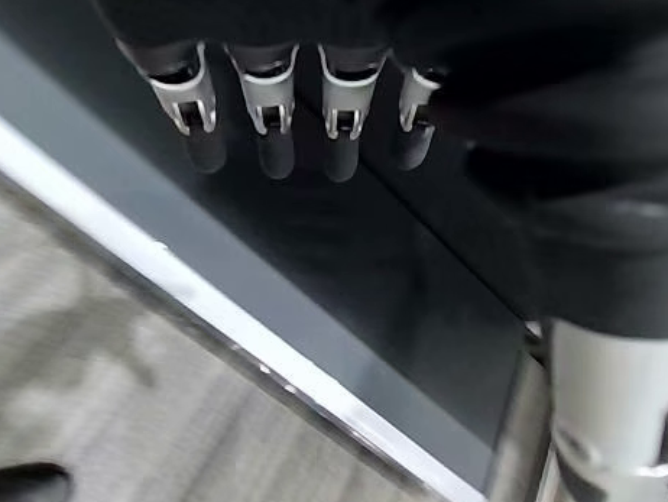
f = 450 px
So how far away from us is the point at column 496, row 142 in this picture? I need it in mm. Leave out the unit. 62
What's nearer the camera in this picture, the point at column 149, row 272 or the point at column 438, row 482? point at column 149, row 272
The point at column 9, row 188 closer than 1000 mm to the lens? Yes
please estimate depth for the point at column 340, row 444
I need it in mm. Leave out the unit. 700
In this image, which is closer: the point at column 422, row 67 or the point at column 110, row 486? point at column 422, row 67
dist the point at column 340, row 444 to the point at column 149, row 272? I need it in mm. Leave out the unit. 415
